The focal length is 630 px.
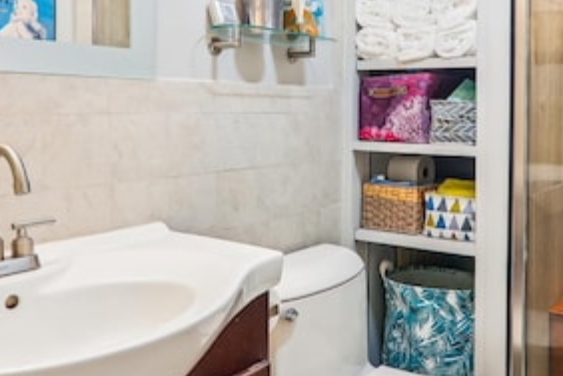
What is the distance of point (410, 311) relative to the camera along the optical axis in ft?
6.74

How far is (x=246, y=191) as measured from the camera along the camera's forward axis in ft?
6.01

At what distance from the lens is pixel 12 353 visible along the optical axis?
115 cm

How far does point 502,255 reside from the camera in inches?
73.7

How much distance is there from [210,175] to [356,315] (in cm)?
60

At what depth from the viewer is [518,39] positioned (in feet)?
5.91

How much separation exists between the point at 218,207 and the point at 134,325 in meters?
0.56

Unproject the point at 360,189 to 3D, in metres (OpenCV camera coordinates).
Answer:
(0.28, 0.00, 2.21)

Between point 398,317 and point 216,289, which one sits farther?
point 398,317

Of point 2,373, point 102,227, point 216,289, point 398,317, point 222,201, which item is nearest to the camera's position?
point 2,373

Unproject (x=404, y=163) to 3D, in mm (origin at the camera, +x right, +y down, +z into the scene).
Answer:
(429, -89, 2136)

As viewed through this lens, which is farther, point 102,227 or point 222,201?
point 222,201

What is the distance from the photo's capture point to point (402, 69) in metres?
2.05

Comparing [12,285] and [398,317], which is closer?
[12,285]

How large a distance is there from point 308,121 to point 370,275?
2.04ft

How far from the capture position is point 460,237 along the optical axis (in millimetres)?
1959

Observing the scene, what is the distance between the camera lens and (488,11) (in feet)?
5.95

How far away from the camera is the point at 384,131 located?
6.91 feet

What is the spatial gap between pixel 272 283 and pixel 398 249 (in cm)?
112

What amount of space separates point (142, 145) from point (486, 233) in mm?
1044

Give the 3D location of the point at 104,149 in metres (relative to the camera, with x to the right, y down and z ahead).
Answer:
(-0.39, -0.09, 1.48)

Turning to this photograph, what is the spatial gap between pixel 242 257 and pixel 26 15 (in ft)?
2.14

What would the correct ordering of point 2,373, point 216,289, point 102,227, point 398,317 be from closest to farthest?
1. point 2,373
2. point 216,289
3. point 102,227
4. point 398,317
